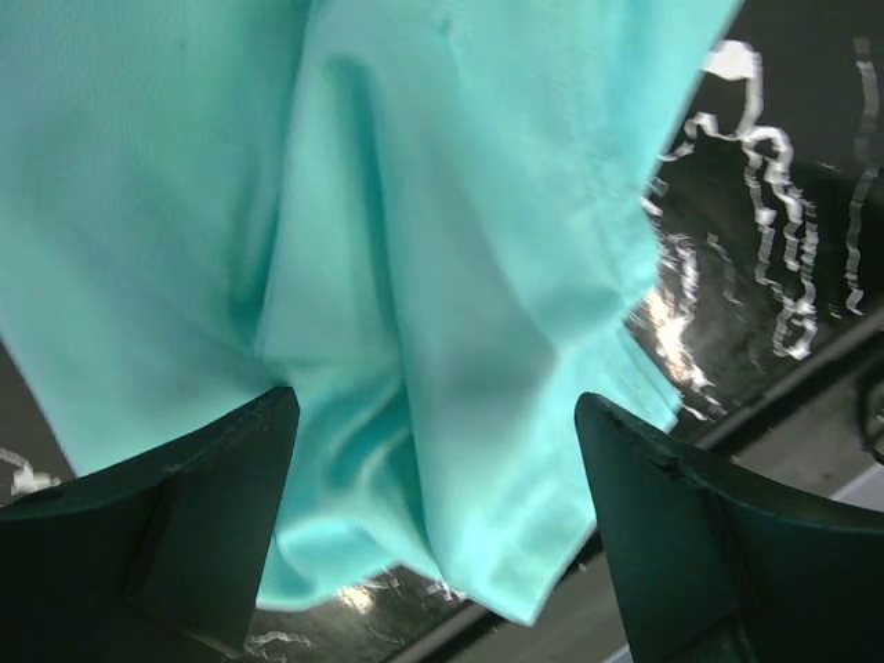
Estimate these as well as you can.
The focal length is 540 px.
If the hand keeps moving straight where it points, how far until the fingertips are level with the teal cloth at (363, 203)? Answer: 2.8 cm more.
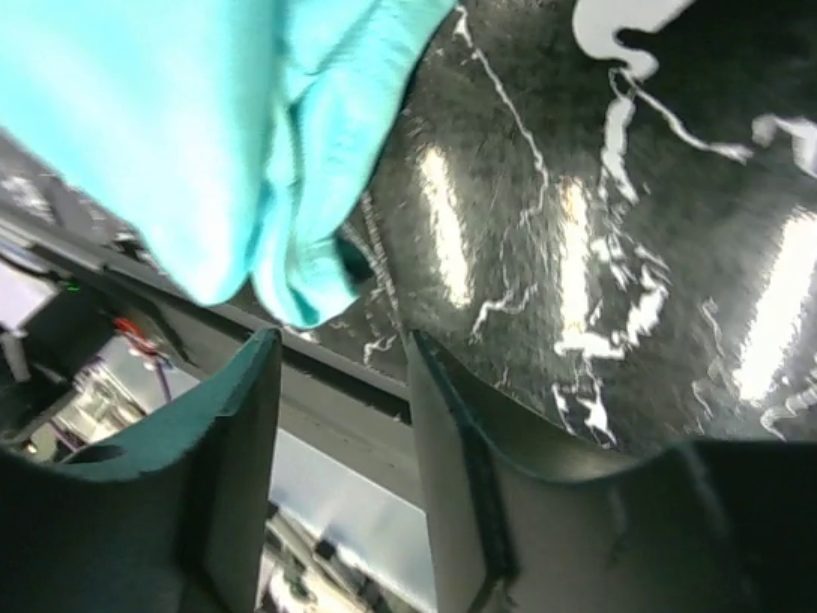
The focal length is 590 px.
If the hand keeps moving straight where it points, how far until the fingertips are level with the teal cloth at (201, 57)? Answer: 4.9 cm more.
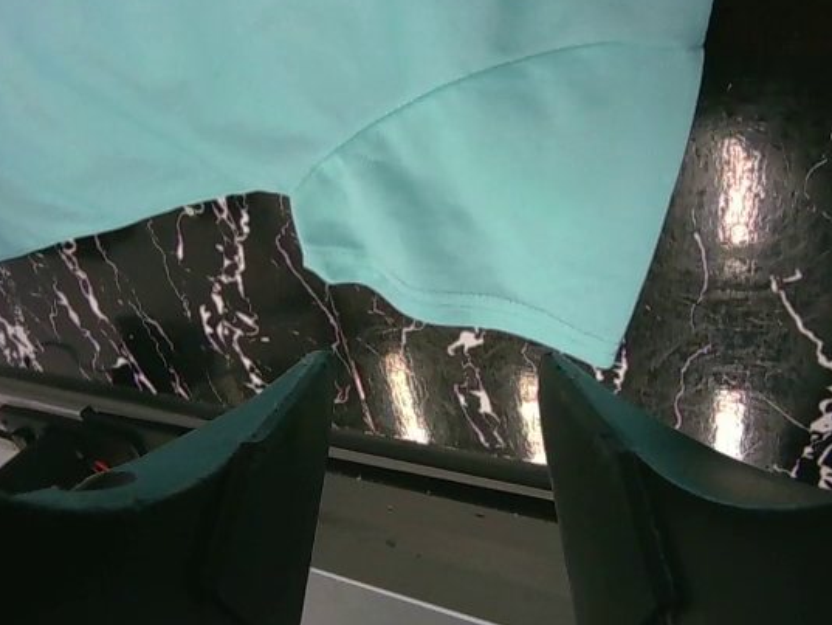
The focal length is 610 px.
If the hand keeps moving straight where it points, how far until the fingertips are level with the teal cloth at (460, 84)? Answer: 12.5 cm more.
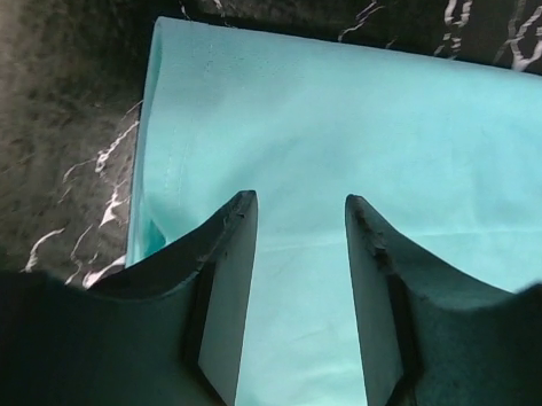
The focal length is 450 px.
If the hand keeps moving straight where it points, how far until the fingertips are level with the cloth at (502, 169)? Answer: 8.9 cm more.
